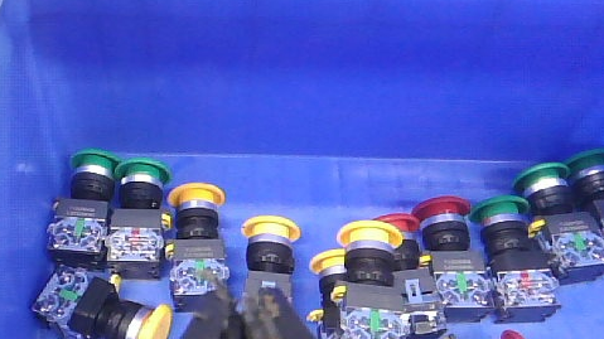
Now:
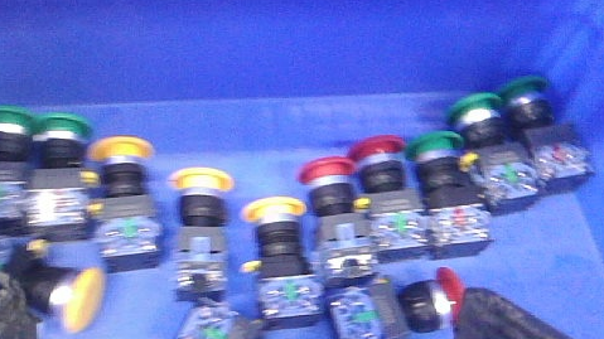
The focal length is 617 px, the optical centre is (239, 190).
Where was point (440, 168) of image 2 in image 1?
[506, 231]
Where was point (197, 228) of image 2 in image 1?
[265, 273]
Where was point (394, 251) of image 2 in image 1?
[455, 310]
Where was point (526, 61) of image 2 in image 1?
[594, 135]
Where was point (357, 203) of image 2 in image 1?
[420, 260]
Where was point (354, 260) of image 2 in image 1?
[422, 316]
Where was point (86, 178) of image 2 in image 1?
[162, 219]
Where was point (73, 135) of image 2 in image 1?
[153, 179]
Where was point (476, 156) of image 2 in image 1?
[543, 223]
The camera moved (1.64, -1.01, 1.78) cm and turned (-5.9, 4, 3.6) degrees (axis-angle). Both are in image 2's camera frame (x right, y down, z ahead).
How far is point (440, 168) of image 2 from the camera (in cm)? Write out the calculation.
In image 1: (506, 231)
Lens distortion: small
With the camera's turn undone = (506, 231) rotated by (5.9, -4, -3.6) degrees = (456, 152)
Shift in x = 456 − 440 = 16 px
Pixels from centre = 456 − 239 = 217 px
Depth = (focal length × move right − pixels from centre × move ahead) / shift = (617 × 1.64 − 217 × 1.78) / 16 = (1011.88 − 386.26) / 16 = 625.62 / 16 = 39.1 cm
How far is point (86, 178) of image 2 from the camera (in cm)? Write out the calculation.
In image 1: (162, 219)
Lens distortion: small
With the camera's turn undone = (162, 219) rotated by (5.9, -4, -3.6) degrees = (118, 162)
Shift in x = 118 − 86 = 32 px
Pixels from centre = 118 − 239 = -121 px
Depth = (focal length × move right − pixels from centre × move ahead) / shift = (617 × 1.64 − (-121) × 1.78) / 32 = (1011.88 − (-215.38)) / 32 = 1227.26 / 32 = 38.4 cm
